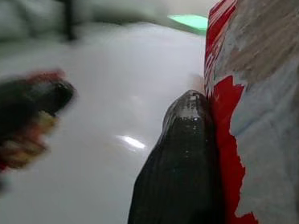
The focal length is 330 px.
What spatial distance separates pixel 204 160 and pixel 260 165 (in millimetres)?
11

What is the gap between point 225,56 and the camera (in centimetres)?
8.7

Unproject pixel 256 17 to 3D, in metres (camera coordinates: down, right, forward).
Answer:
(-0.024, 0.027, 0.080)

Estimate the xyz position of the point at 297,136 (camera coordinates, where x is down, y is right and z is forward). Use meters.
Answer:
(0.005, 0.029, 0.063)

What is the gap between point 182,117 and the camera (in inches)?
3.02

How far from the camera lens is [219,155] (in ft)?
0.229

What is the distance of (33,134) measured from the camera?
0.221m

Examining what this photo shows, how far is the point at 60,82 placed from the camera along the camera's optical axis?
0.244 m

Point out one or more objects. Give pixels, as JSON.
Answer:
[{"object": "wrapper", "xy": [269, 59]}]

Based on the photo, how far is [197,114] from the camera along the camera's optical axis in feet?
0.254

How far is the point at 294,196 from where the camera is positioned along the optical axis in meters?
0.062

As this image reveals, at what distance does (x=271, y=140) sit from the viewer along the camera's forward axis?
0.213 ft

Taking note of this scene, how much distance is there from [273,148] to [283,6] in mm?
33

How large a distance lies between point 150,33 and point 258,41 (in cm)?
83.2
